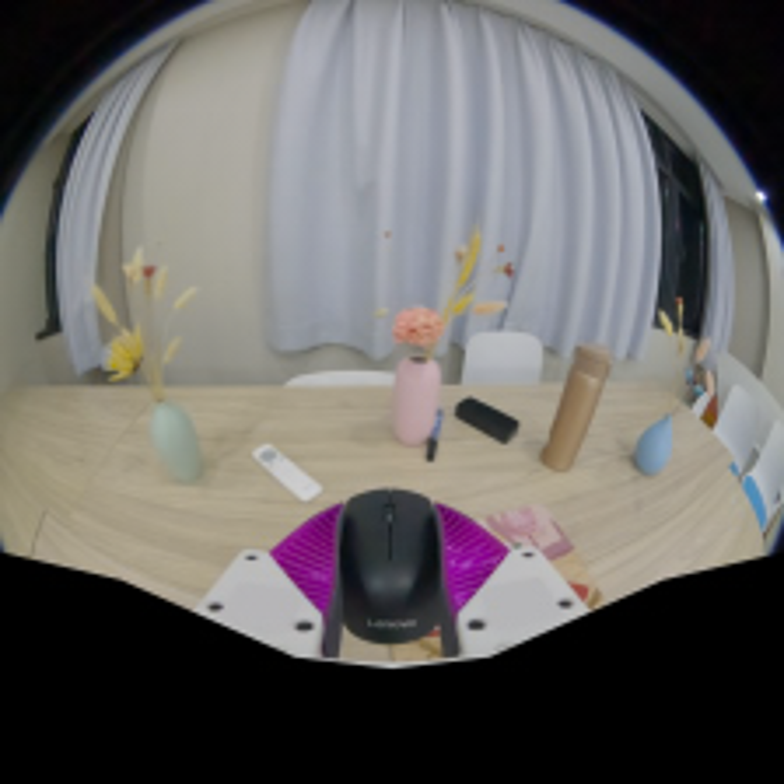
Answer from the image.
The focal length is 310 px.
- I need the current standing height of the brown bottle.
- ~0.211 metres
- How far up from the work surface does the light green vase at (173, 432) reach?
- ~0.129 metres
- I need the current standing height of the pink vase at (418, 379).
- ~0.143 metres
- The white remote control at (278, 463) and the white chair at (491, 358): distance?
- ~0.849 metres
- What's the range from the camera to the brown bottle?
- ~0.369 metres
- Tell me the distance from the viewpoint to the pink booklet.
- ~0.355 metres
